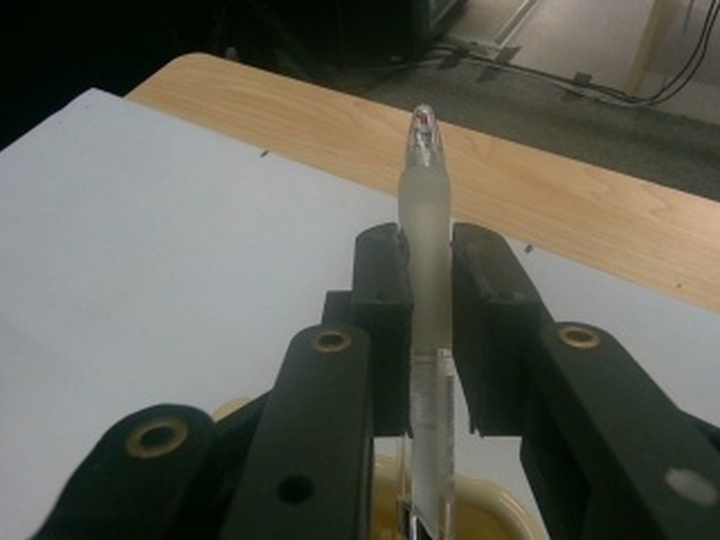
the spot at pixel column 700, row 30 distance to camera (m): 1.401
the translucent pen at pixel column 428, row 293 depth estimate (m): 0.094
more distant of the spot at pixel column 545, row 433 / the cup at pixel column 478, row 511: cup at pixel column 478, row 511
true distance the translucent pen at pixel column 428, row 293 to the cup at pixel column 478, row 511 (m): 0.058
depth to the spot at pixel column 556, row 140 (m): 1.275
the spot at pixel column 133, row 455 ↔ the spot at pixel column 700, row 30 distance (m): 1.864
